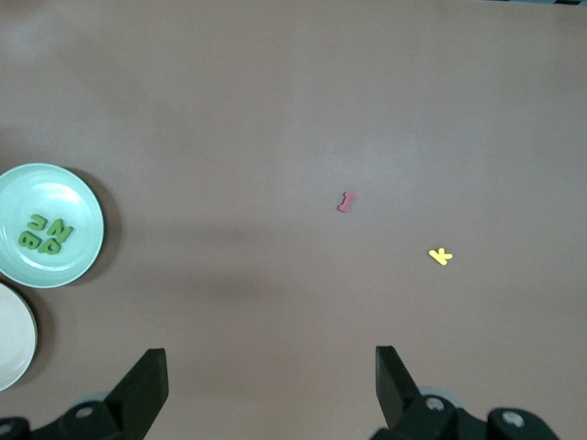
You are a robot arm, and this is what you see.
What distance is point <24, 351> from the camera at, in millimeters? about 587 mm
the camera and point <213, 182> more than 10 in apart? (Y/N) Y
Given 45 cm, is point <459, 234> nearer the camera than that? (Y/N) N
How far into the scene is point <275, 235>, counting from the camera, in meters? about 0.582 m
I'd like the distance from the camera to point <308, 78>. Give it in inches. about 22.2 in
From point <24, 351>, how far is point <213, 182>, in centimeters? about 42.5 cm
